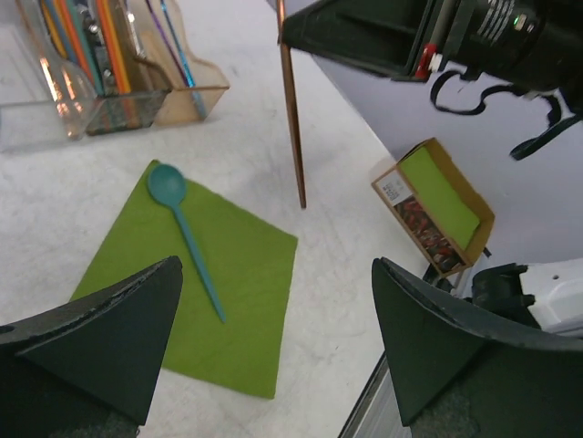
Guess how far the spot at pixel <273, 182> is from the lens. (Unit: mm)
496 millimetres
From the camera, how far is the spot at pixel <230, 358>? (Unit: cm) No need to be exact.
35 centimetres
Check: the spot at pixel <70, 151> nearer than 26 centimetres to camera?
no
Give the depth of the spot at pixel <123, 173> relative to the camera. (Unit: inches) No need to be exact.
15 inches
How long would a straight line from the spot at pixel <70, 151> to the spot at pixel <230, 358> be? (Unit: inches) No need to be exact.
10 inches
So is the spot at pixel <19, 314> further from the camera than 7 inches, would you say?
yes
